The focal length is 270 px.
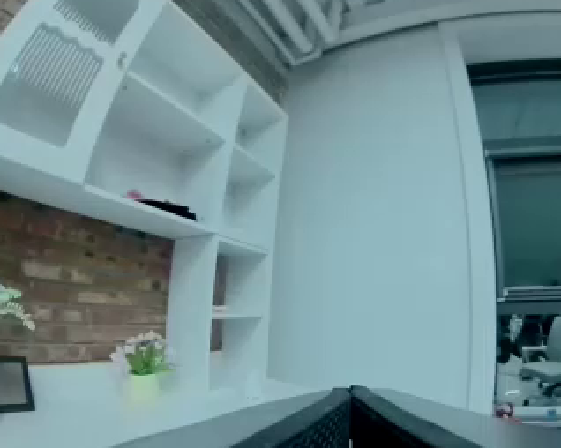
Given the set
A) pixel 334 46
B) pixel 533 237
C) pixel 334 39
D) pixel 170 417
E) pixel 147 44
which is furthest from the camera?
pixel 334 46

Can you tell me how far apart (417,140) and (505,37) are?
39.61 inches

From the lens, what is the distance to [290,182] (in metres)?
1.516

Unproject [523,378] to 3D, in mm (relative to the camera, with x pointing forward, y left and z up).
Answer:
(864, -1207, -777)

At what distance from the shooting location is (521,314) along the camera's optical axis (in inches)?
33.99

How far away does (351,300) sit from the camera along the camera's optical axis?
1112 millimetres

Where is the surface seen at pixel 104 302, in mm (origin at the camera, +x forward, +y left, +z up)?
(798, 577, -236)

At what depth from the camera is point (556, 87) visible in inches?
41.76

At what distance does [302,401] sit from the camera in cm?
9.3

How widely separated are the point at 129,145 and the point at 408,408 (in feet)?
3.331

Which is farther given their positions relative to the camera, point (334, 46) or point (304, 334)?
point (334, 46)

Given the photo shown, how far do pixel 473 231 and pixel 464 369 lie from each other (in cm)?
55.3

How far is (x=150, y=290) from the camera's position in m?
0.939

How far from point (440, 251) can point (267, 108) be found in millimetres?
960

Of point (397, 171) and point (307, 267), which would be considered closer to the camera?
point (397, 171)

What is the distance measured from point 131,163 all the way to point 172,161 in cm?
16.1

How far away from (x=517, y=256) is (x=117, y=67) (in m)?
1.705

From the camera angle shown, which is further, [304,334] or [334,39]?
[334,39]

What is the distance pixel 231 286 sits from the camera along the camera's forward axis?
43.49 inches

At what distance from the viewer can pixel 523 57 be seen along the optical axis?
115.3 centimetres

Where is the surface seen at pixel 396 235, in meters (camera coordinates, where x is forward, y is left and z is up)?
(1.079, -0.496, -0.043)

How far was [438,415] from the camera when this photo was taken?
2.62 inches

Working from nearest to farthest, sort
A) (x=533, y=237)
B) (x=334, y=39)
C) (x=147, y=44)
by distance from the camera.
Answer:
(x=147, y=44) < (x=533, y=237) < (x=334, y=39)
